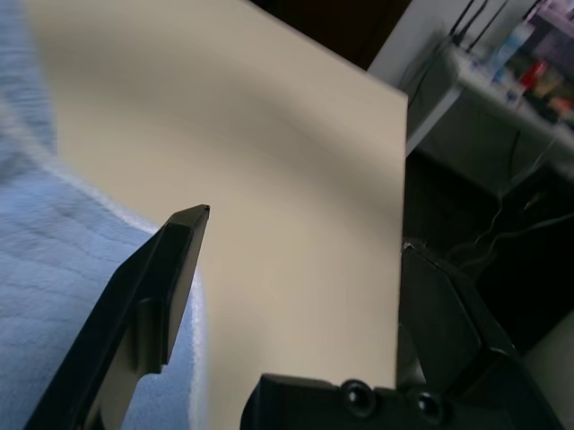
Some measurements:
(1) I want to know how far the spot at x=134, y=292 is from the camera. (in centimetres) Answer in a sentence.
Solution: The distance from the camera to the spot at x=134, y=292 is 7.5 centimeters.
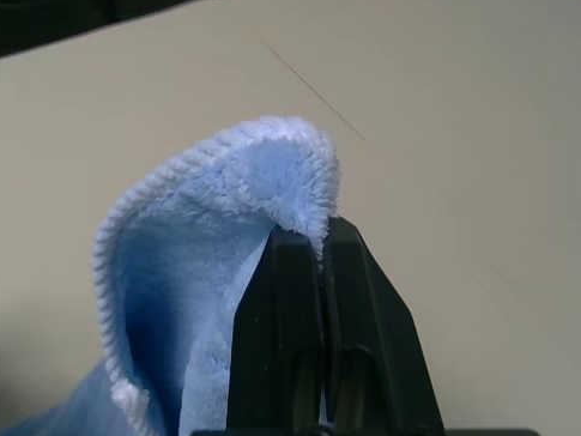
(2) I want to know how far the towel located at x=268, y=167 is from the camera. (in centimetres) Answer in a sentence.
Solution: The distance from the camera to the towel located at x=268, y=167 is 12.2 centimeters.
